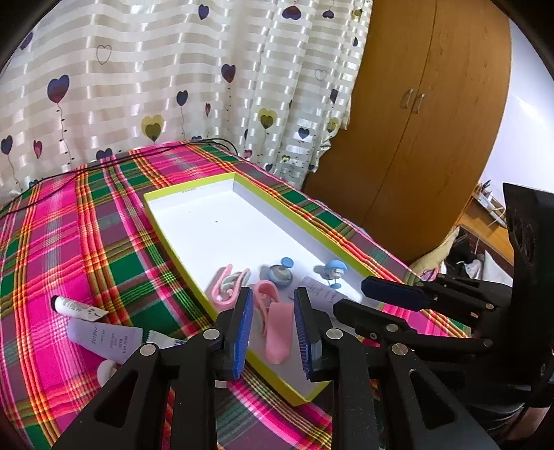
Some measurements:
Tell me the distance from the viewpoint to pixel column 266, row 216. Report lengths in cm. 30.4 centimeters
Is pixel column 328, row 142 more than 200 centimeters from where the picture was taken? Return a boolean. False
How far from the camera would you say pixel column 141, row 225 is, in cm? 23.9 centimeters
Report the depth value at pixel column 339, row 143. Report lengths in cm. 94.9 centimeters
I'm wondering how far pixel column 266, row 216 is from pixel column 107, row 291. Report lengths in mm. 228 millimeters
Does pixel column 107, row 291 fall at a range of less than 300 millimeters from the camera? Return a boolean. True
